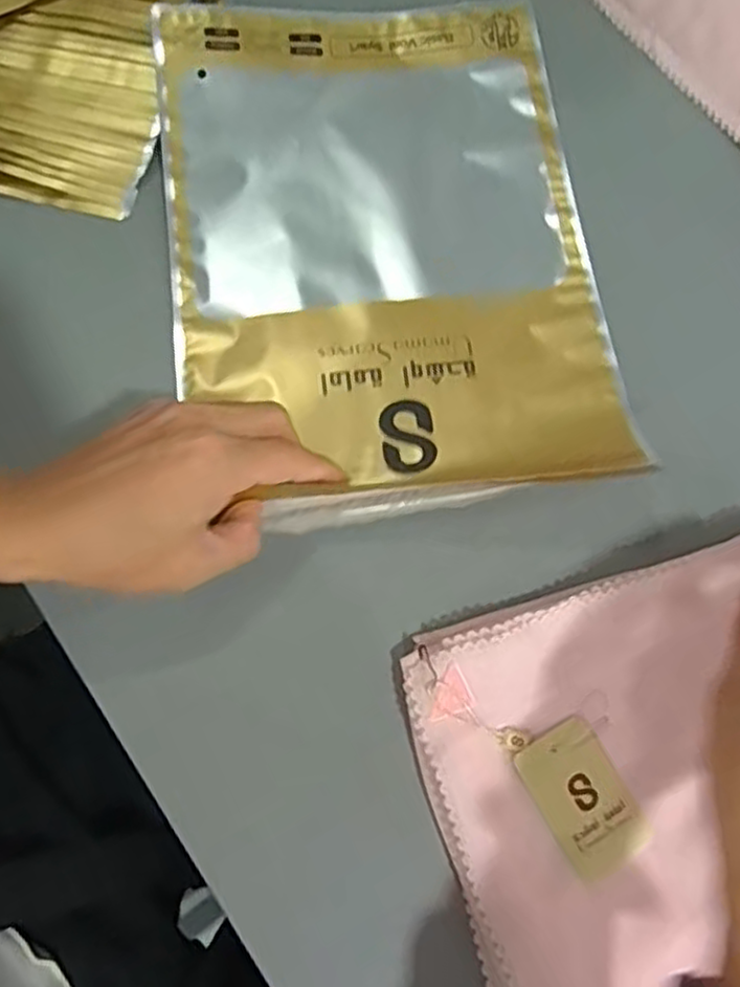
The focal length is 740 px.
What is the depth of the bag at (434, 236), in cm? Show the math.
Opposite edges: (411, 9), (408, 513)
Physical size ≈ 29.6 cm
Size in the image = √((411 − 408)² + (513 − 9)²) = 504 px
Distance = focal length × physical size ÷ size in the image = 740 × 29.6 ÷ 504 = 43.5 cm
